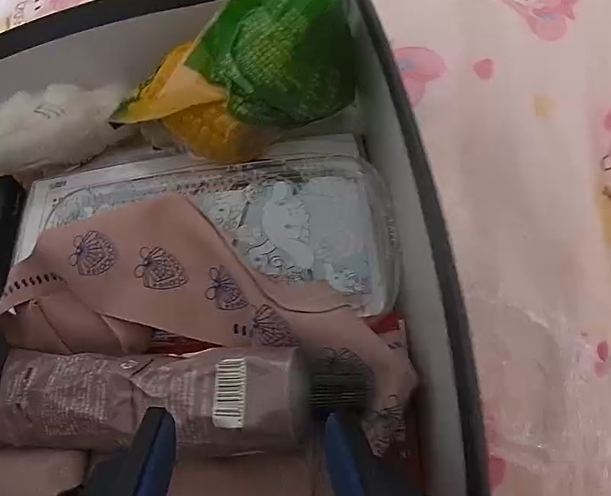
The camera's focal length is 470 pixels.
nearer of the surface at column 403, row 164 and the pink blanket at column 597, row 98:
the surface at column 403, row 164
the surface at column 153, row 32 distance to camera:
20.0 cm
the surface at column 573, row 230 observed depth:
20.4 cm
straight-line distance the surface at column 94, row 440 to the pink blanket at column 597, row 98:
30.9 cm
